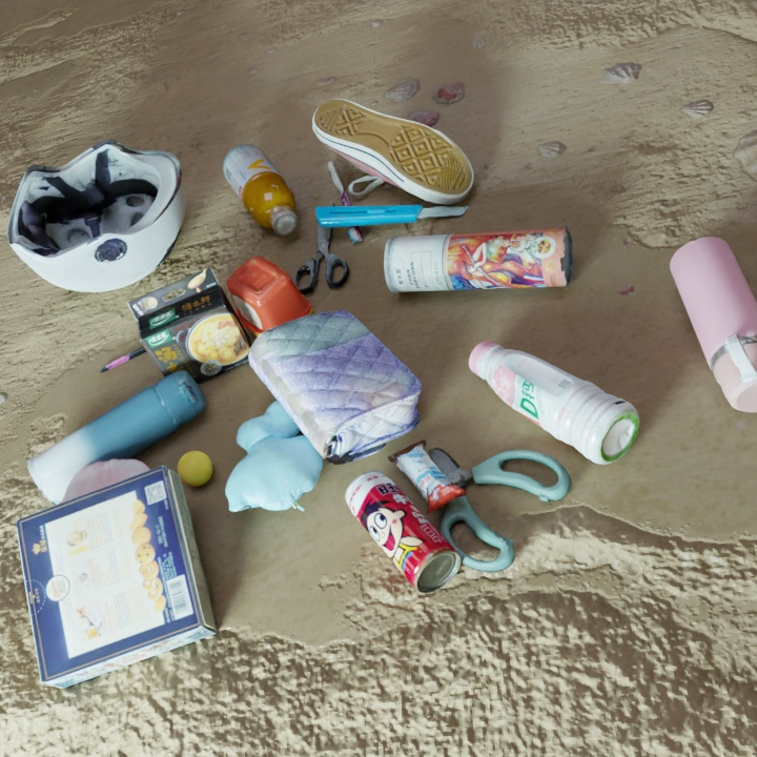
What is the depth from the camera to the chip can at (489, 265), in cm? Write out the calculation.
Edge pixels: (383, 264), (572, 258)
Physical span across the line of sight ≈ 22.5 cm
Span in pixels = √((572 − 383)² + (264 − 258)²) = 189 px
Focal length ≈ 960 px
Distance from the camera = focal length × physical span ÷ span in pixels = 960 × 22.5 ÷ 189 = 114.3 cm
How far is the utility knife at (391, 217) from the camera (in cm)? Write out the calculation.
Edge pixels: (315, 215), (464, 213)
Physical span across the line of sight ≈ 19.9 cm
Span in pixels = √((464 − 315)² + (215 − 213)²) = 149 px
Distance from the camera = focal length × physical span ÷ span in pixels = 960 × 19.9 ÷ 149 = 128.2 cm
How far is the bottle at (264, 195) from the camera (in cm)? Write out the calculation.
Edge pixels: (233, 147), (292, 234)
Physical span across the line of sight ≈ 14.9 cm
Span in pixels = √((292 − 233)² + (234 − 147)²) = 105 px
Distance from the camera = focal length × physical span ÷ span in pixels = 960 × 14.9 ÷ 105 = 136.2 cm
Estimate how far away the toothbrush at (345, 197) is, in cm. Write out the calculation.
Edge pixels: (330, 161), (357, 243)
Physical span across the line of sight ≈ 12.1 cm
Span in pixels = √((357 − 330)² + (243 − 161)²) = 86 px
Distance from the camera = focal length × physical span ÷ span in pixels = 960 × 12.1 ÷ 86 = 135.1 cm
